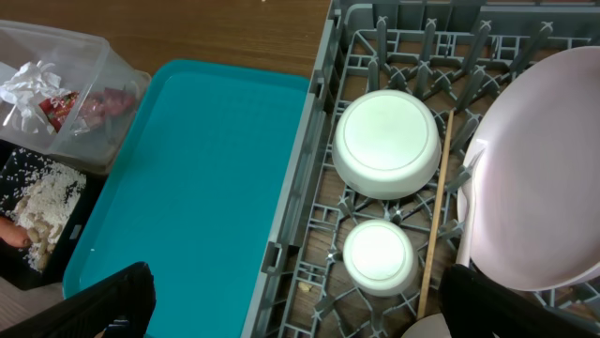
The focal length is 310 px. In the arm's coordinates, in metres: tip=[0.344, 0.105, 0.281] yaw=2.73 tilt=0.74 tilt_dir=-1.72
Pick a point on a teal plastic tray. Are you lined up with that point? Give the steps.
Teal plastic tray: pixel (182, 217)
Spot straight below the gripper: (346, 265)
Gap right in the image ≈ -0.244 m
Gap up in the image ≈ 0.061 m
Image right, in the arm's axes = (cos(yaw), sin(yaw)) = (cos(2.73), sin(2.73)) = (-0.916, 0.400)
Image up, in the arm's axes = (-sin(yaw), cos(yaw)) = (-0.400, -0.916)
Move = gap right * image right + gap up * image up = -0.244 * (-0.916, 0.400) + 0.061 * (-0.400, -0.916) = (0.199, -0.153) m
New position = tip + move = (0.344, 0.105) + (0.199, -0.153) = (0.543, -0.048) m
Distance to move = sqrt(0.199^2 + (-0.153)^2) = 0.251 m
Lined up (within 0.02 m)? 0.251 >= 0.02, so no
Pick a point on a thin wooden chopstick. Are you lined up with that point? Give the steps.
Thin wooden chopstick: pixel (451, 115)
Spot straight below the gripper: (346, 265)
Gap right in the image ≈ 0.125 m
Gap up in the image ≈ 0.170 m
Image right, in the arm's axes = (cos(yaw), sin(yaw)) = (cos(2.73), sin(2.73)) = (-0.916, 0.400)
Image up, in the arm's axes = (-sin(yaw), cos(yaw)) = (-0.400, -0.916)
Move = gap right * image right + gap up * image up = 0.125 * (-0.916, 0.400) + 0.170 * (-0.400, -0.916) = (-0.182, -0.106) m
New position = tip + move = (0.344, 0.105) + (-0.182, -0.106) = (0.162, -0.001) m
Distance to move = sqrt((-0.182)^2 + (-0.106)^2) = 0.211 m
Lined up (within 0.02 m)? 0.211 >= 0.02, so no
